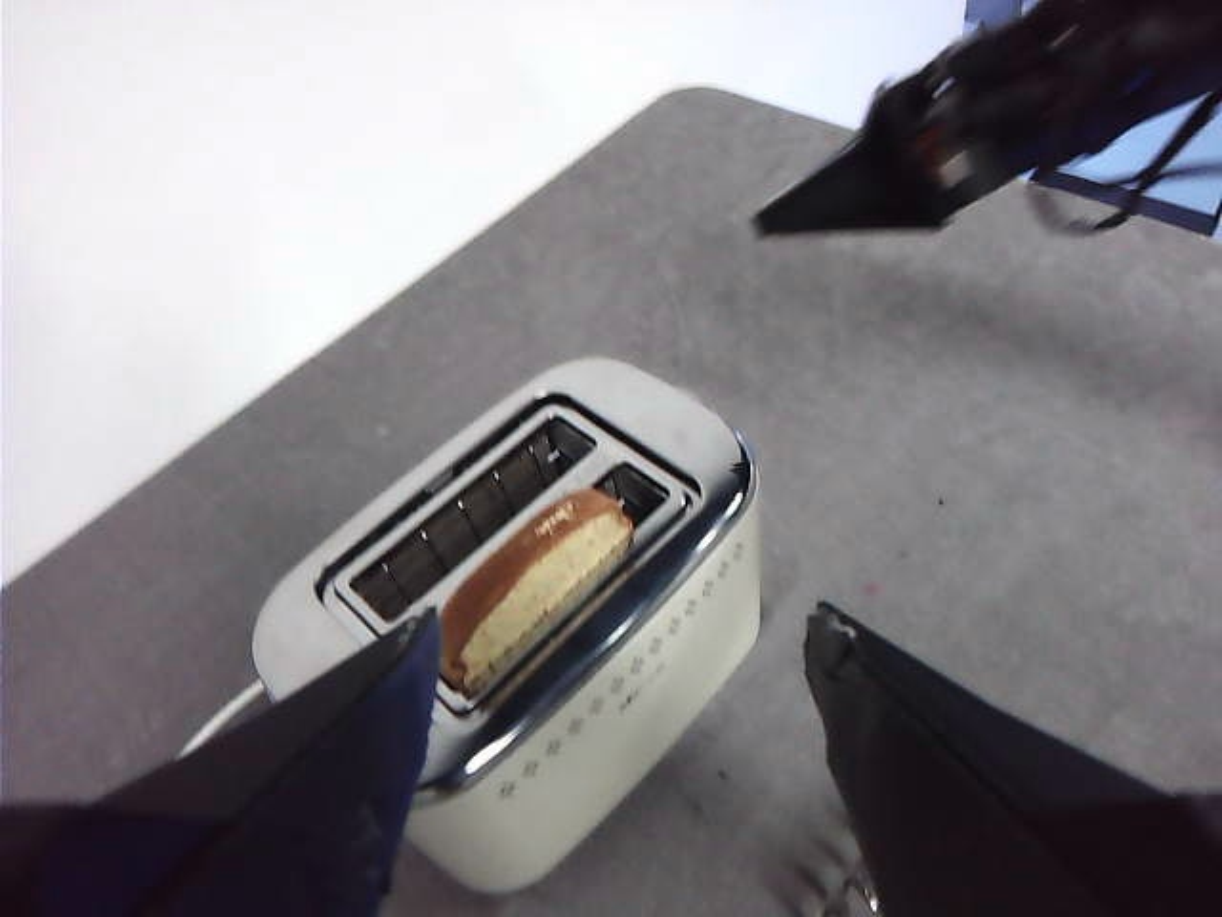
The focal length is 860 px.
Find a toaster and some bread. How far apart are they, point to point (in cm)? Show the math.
Toaster: pixel (571, 726), depth ≈ 39.8 cm
Bread: pixel (535, 583), depth ≈ 37.4 cm
Offset across the image ≈ 7.1 cm
Depth offset = 39.8 − 37.4 = 2.4 cm
Straight-line distance = √(offset across the image² + depth offset²) = √(7.1² + 2.4²) = 7.5 cm
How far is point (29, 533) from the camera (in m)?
0.701
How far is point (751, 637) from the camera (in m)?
0.550
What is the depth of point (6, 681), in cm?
64.8
